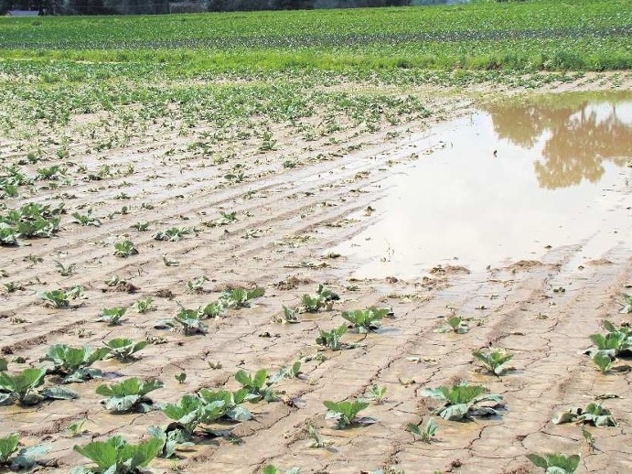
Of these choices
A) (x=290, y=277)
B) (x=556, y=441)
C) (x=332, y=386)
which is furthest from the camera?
(x=290, y=277)

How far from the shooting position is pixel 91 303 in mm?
7163

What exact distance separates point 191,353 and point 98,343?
2.41 feet

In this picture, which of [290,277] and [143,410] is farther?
[290,277]

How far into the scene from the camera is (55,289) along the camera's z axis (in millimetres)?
7405

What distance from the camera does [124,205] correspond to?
35.4 feet

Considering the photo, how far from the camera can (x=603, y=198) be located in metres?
11.1

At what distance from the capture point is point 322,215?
1032cm

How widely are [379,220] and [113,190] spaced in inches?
151

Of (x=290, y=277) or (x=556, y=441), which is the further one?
(x=290, y=277)

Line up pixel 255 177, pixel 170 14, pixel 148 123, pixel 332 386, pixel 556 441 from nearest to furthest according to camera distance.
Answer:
pixel 556 441 < pixel 332 386 < pixel 255 177 < pixel 148 123 < pixel 170 14

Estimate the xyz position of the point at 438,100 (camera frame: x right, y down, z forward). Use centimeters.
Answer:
(302, -337, 2120)

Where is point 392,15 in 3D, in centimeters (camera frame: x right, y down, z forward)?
(475, -1372, 5305)

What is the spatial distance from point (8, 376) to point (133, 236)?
4280 mm

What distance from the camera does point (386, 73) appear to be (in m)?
27.2

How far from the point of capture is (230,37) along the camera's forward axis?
44.4m

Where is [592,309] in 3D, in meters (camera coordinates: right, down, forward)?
(2.19, 0.58, 6.83)

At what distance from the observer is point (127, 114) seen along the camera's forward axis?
61.8 feet

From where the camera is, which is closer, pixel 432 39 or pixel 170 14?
pixel 432 39

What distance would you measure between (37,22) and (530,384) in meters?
61.5

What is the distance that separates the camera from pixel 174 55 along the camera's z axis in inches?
1421

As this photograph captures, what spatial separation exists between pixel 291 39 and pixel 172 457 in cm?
3912

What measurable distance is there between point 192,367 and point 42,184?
7.09m
